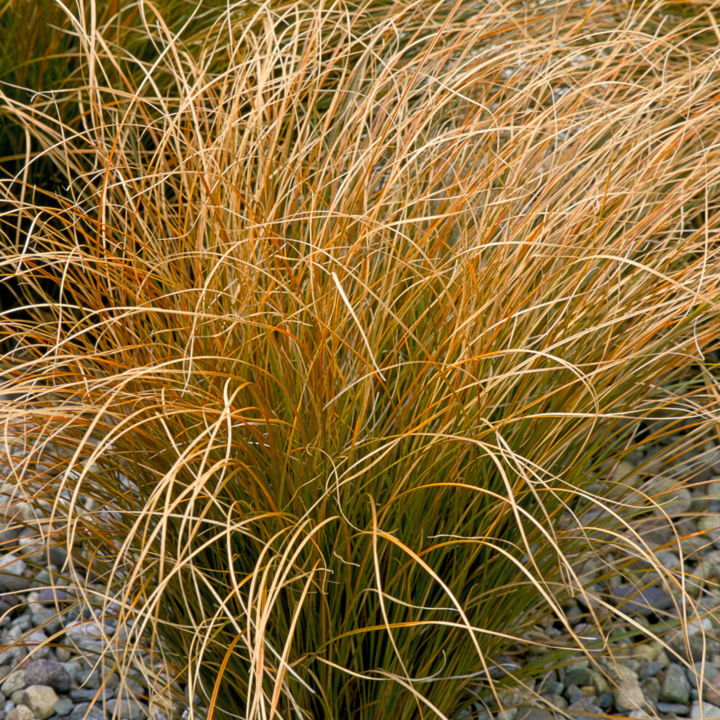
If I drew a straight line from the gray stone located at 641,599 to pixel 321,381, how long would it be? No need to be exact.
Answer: Looks like 13 inches.
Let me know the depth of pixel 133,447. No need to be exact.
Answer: 28 inches, roughly.
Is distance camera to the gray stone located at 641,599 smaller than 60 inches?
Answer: Yes
